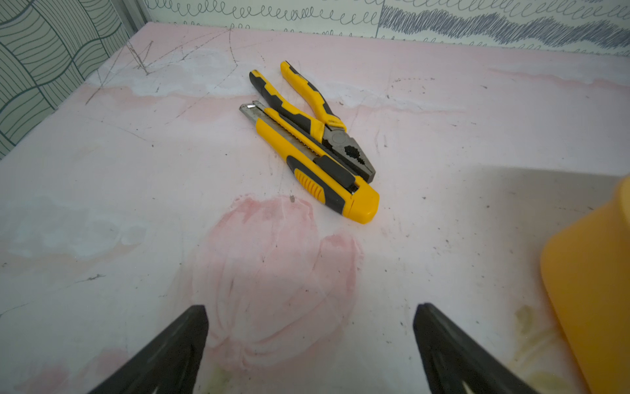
Operator: Looking at this frame, how far are the fingertips from the yellow utility knife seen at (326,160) (centimetres)? A rough figure will do.
Robot: About 11 centimetres
